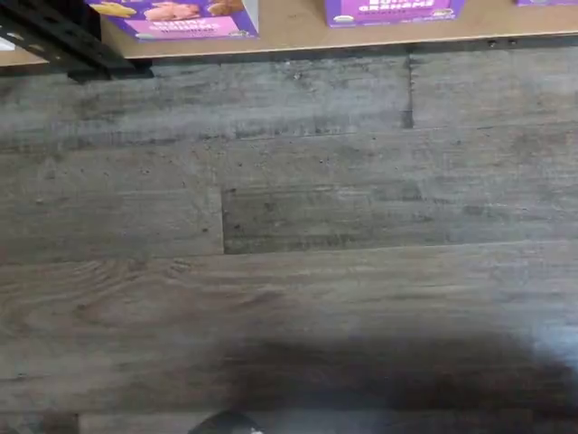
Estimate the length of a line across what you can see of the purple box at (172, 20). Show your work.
Real size ≈ 14.6 cm
Edges: (110, 20), (257, 20)
Size in pixels = 257 − 110 = 147 px
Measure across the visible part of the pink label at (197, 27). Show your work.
Real size ≈ 10.5 cm
Edges: (136, 30), (237, 26)
Size in pixels = √((237 − 136)² + (30 − 26)²) = 101 px
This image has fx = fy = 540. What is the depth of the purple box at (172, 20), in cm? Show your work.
Depth = focal length × real size ÷ size in pixels = 540 × 14.6 ÷ 147 = 53.6 cm
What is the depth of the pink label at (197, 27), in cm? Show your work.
Depth = focal length × real size ÷ size in pixels = 540 × 10.5 ÷ 101 = 56.1 cm
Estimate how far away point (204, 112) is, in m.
0.686
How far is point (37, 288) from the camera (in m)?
0.710
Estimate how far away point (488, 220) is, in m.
0.651
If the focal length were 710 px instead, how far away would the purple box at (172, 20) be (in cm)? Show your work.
Depth = focal length × real size ÷ size in pixels = 710 × 14.6 ÷ 147 = 70.5 cm
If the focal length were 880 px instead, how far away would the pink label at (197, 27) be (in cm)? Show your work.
Depth = focal length × real size ÷ size in pixels = 880 × 10.5 ÷ 101 = 91.5 cm
